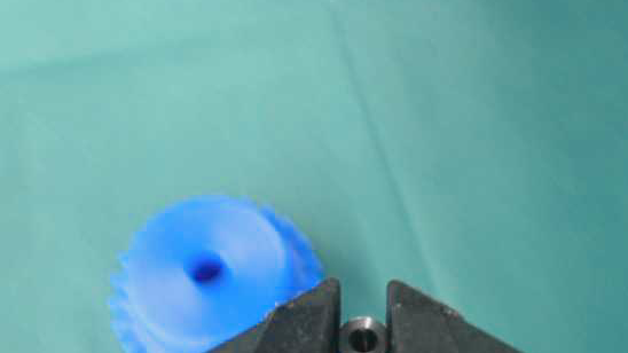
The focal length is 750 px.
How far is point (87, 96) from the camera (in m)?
0.358
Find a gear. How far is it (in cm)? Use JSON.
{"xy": [207, 291], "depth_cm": 26.0}
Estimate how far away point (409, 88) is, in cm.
35.6
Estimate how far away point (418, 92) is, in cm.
35.5
